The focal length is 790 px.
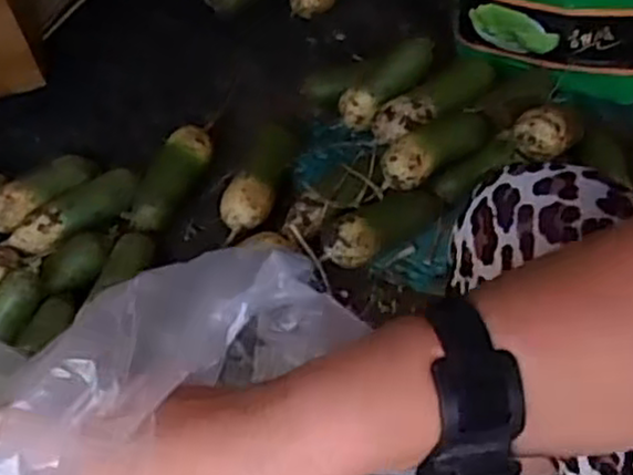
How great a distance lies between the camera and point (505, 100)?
103.0 centimetres

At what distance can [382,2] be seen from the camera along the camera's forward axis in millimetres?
1241

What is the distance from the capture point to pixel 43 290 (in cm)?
95.3

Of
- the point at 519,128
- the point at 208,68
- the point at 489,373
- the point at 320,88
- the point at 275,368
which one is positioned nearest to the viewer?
the point at 489,373

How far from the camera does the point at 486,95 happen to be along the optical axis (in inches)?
40.87

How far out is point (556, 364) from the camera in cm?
33.0

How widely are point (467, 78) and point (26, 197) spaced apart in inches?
23.73

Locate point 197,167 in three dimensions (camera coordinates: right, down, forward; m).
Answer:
(-0.155, -0.092, 1.038)

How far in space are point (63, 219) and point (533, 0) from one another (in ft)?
2.181

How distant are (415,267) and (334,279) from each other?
10.2 cm

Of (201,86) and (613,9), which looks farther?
(201,86)

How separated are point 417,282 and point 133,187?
0.393 m

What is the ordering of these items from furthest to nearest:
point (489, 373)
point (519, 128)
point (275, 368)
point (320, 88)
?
point (320, 88) > point (519, 128) > point (275, 368) > point (489, 373)

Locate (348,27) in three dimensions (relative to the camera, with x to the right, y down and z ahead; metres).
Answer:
(0.049, -0.329, 1.218)

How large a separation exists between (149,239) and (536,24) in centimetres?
57.8

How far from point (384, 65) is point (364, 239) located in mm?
250

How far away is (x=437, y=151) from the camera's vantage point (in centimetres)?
99.2

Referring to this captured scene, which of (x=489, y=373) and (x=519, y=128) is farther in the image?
(x=519, y=128)

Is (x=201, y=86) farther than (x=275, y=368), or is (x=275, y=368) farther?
(x=201, y=86)

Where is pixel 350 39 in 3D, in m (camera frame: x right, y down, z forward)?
(0.053, -0.311, 1.222)

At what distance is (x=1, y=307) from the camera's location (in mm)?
894

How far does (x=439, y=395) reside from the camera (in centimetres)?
32.1

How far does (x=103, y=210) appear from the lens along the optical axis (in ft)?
3.411
